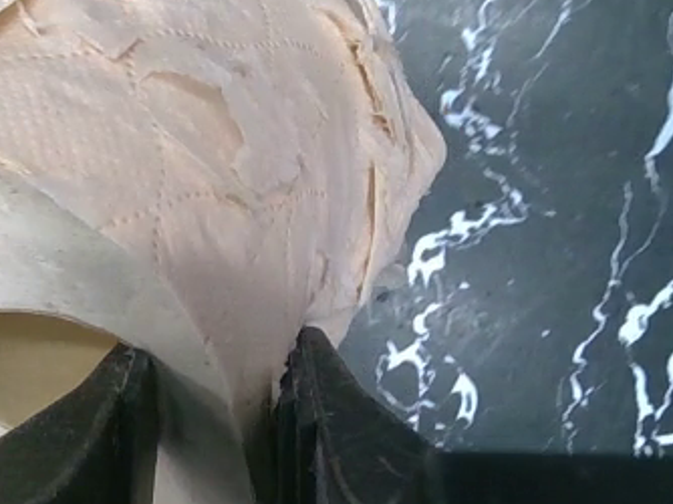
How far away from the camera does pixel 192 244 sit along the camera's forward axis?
0.106 m

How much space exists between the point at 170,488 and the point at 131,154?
0.062m

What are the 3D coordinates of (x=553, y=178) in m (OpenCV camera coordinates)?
(0.100, -0.034, 0.380)

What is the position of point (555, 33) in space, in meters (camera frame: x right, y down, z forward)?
(0.097, -0.098, 0.364)

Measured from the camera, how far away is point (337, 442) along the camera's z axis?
8.8 centimetres

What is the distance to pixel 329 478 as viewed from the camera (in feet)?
0.253

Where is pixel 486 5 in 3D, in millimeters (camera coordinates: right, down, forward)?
(67, -110, 361)

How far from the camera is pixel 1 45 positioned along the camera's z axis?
99 mm

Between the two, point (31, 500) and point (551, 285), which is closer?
point (31, 500)

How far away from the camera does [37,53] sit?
10.1 centimetres

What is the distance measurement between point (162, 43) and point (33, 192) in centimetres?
3.2

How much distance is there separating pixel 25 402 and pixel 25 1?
3.03 inches

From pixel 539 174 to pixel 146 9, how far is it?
29.3 centimetres

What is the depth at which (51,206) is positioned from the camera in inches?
3.71

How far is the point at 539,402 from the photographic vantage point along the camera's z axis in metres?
0.407

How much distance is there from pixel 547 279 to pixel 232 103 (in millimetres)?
300

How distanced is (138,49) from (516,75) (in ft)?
0.939

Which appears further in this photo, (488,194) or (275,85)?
(488,194)

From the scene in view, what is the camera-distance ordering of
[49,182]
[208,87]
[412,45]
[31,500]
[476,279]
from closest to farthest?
[31,500] < [49,182] < [208,87] < [412,45] < [476,279]

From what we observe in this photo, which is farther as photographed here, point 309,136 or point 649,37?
point 649,37

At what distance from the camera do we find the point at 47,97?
0.323 ft

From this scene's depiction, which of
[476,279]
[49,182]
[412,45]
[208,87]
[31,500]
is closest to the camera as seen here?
[31,500]

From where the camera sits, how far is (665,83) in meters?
0.370
